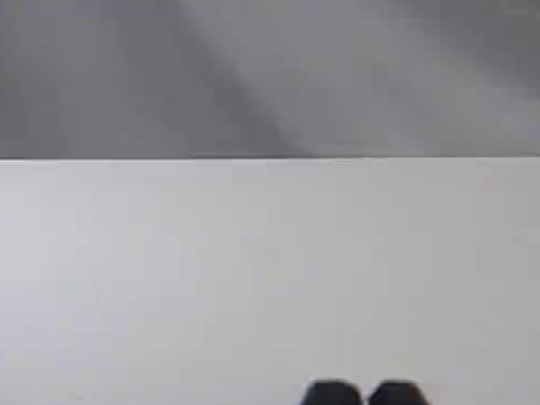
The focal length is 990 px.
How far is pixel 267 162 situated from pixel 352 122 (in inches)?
26.71

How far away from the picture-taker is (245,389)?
46.1cm

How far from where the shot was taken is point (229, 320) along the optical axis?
51.2 centimetres

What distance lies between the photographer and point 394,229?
582mm

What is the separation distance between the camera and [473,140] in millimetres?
1345

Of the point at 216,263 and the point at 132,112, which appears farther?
the point at 132,112

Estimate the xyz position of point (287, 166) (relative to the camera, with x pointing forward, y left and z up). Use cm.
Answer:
(66.9, -1.2, 2.4)

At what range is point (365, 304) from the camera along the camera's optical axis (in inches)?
20.18

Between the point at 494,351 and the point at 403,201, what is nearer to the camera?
the point at 494,351

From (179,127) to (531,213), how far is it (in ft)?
2.708

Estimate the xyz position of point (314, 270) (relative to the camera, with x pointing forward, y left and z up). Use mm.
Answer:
(546, -25, -38)

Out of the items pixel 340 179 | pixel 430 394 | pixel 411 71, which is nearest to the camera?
pixel 430 394

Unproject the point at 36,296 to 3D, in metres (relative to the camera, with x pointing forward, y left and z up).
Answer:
(0.546, 0.125, -0.051)

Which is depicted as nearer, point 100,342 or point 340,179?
point 100,342

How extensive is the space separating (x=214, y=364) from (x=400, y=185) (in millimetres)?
211

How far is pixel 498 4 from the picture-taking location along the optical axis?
1258 millimetres

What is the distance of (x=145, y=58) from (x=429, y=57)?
1.232 ft

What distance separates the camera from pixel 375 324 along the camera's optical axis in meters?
0.498

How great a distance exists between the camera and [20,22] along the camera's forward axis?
4.284ft

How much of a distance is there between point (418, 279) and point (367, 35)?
802 mm

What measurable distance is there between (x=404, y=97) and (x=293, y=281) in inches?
32.36

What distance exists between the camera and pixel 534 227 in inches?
22.64

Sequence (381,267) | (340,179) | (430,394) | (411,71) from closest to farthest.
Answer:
(430,394)
(381,267)
(340,179)
(411,71)
